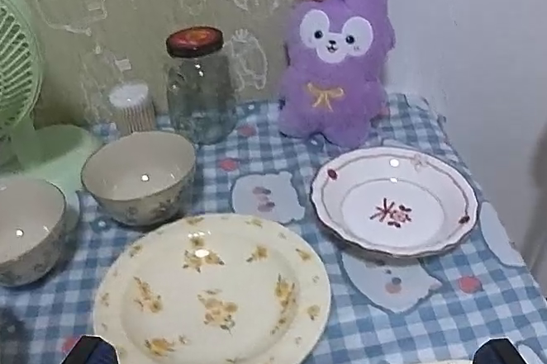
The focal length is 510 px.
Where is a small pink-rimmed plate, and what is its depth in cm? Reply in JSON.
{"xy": [391, 201], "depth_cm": 55.6}
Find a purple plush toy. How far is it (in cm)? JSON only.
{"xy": [340, 37], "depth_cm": 59.2}
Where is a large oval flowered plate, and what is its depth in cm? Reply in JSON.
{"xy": [212, 305], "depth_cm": 45.3}
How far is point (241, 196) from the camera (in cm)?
58.0
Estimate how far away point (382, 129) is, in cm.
67.4
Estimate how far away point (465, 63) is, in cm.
73.7
